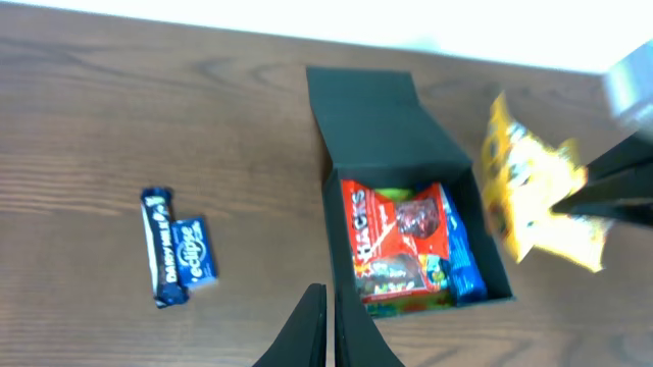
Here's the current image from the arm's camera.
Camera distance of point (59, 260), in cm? 37.9 cm
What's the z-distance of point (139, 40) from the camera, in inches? 20.9 in
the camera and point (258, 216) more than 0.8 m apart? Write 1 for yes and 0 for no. 0
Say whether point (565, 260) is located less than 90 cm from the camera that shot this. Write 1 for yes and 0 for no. 1
